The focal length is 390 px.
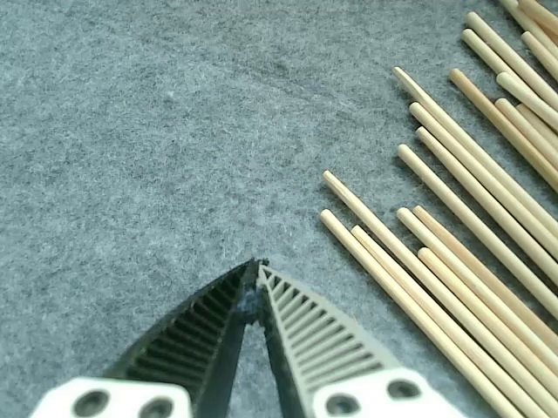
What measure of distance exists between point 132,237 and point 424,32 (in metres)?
0.18

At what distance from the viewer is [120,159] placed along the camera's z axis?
0.624 ft

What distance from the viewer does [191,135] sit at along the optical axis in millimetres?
193

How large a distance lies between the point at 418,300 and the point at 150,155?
0.14 metres

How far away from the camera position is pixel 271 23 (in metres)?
0.22

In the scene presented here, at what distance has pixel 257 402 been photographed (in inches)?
5.69

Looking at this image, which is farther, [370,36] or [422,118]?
[370,36]

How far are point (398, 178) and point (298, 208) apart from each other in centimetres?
4.6

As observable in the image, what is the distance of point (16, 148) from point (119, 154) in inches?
2.12

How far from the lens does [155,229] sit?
0.17 m

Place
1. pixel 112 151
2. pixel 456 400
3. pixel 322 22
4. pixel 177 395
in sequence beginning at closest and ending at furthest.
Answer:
pixel 177 395 → pixel 456 400 → pixel 112 151 → pixel 322 22

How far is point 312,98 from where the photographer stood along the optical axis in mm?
196

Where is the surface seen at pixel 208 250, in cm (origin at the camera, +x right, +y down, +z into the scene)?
(-3.0, 1.7, 16.9)

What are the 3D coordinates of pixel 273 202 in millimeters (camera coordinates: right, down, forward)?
(-3, -4, 176)

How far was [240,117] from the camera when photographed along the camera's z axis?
0.640ft

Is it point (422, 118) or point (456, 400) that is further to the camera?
point (422, 118)

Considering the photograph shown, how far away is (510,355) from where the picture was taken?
14.3cm

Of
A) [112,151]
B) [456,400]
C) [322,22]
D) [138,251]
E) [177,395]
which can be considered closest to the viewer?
[177,395]

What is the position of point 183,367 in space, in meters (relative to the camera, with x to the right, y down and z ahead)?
(-0.020, 0.033, 0.084)

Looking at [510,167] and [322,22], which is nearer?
[510,167]

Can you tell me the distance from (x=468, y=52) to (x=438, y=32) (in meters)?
0.02

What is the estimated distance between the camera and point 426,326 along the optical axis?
0.15 metres

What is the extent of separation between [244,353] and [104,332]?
0.06 metres
